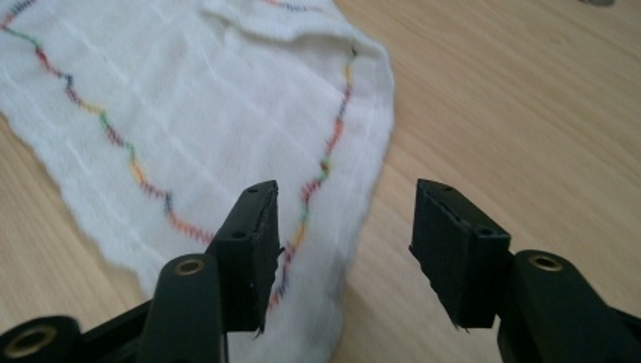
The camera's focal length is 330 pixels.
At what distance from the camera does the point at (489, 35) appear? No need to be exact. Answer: approx. 233 millimetres
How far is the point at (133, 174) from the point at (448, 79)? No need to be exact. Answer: approx. 182 millimetres
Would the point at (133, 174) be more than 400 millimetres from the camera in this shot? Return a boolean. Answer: false
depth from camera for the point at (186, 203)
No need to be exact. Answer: approx. 141 millimetres
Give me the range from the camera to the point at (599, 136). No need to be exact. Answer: approx. 195 millimetres
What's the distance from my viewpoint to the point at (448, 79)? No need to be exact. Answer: approx. 203 millimetres
